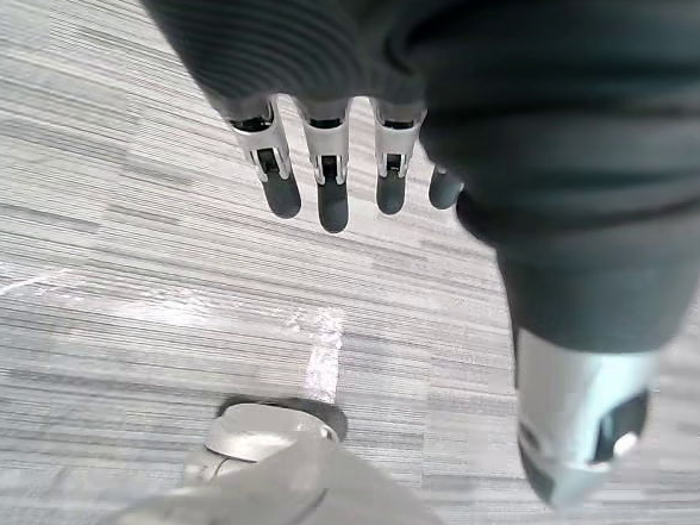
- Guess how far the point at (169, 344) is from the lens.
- Roughly 48.0 centimeters
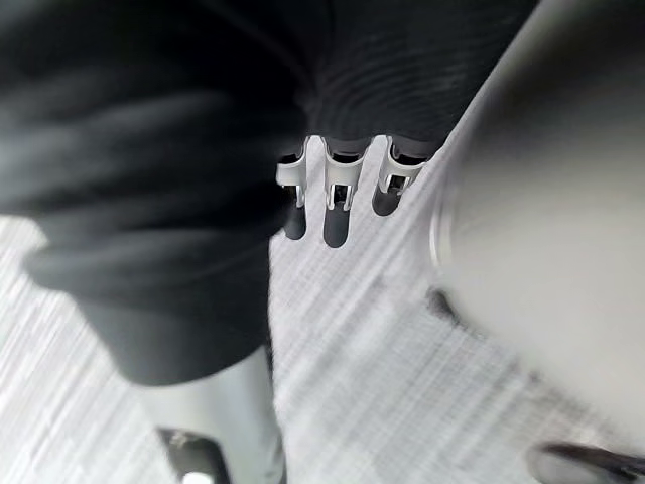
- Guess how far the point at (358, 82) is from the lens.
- Roughly 6.1 centimeters
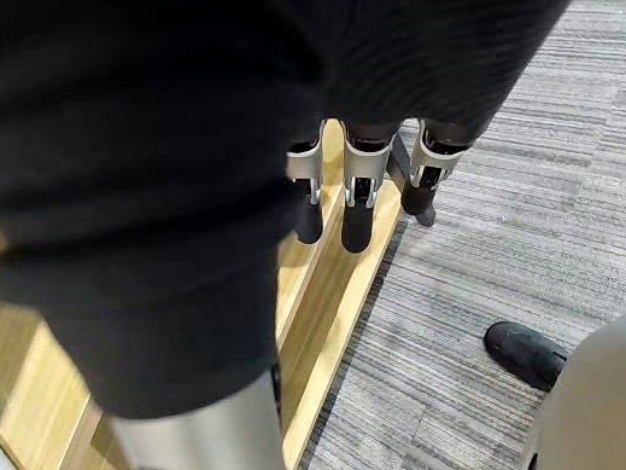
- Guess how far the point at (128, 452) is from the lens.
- Roughly 6.1 centimeters
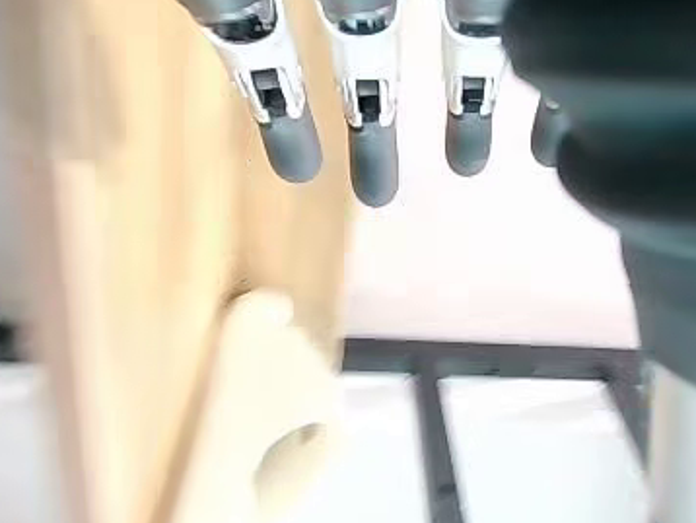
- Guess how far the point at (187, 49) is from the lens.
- Roughly 19.9 centimeters
